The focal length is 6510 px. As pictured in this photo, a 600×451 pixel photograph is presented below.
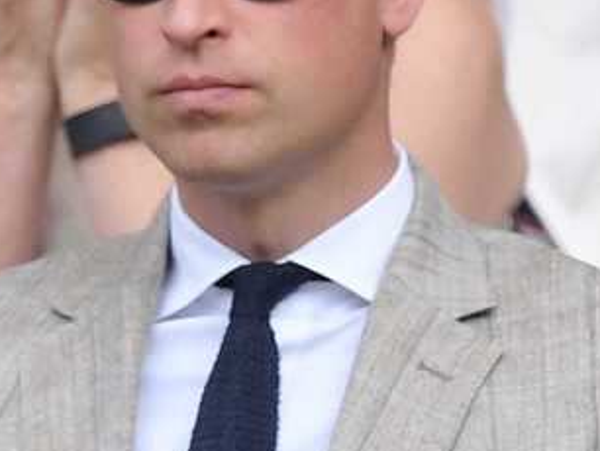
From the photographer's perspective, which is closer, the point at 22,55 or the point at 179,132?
the point at 179,132

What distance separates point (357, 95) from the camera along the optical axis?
4.54m

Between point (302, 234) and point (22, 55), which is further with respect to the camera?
point (22, 55)

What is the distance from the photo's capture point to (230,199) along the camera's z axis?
15.1ft

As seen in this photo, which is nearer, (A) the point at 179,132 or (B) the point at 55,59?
(A) the point at 179,132

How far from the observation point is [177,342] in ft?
15.2

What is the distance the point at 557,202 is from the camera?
22.3 ft

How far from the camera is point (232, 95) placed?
440cm

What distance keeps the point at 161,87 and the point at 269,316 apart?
22 centimetres

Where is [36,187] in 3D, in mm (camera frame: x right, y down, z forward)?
(-232, -34, 5734)

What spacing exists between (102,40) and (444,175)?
1.43ft

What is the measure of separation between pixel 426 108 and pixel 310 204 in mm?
1020

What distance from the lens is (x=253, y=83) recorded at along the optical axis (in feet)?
14.5

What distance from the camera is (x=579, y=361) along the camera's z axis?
4.40 meters

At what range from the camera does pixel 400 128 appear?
5.57 metres

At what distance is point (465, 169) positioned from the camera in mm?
5618

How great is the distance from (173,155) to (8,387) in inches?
10.5

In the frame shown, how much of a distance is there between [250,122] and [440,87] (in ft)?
3.92

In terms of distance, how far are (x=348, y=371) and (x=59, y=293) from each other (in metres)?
0.30

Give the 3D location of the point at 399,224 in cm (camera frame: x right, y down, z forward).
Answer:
(7, 0, 464)

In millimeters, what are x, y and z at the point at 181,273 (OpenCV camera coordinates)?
(-85, 35, 4687)
